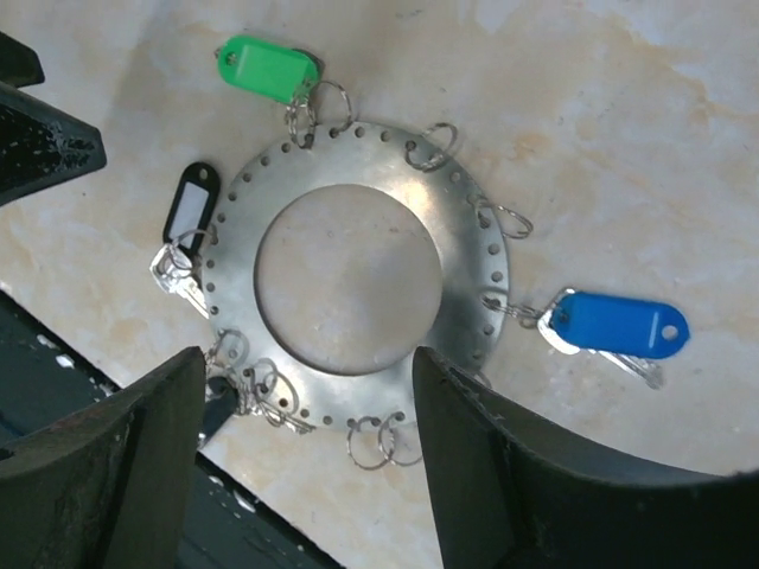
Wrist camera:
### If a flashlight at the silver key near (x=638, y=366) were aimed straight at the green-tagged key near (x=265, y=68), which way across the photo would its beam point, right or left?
left

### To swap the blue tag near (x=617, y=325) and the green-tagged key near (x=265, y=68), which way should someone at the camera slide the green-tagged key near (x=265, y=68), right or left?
right

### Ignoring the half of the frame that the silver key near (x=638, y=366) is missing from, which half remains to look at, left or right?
right

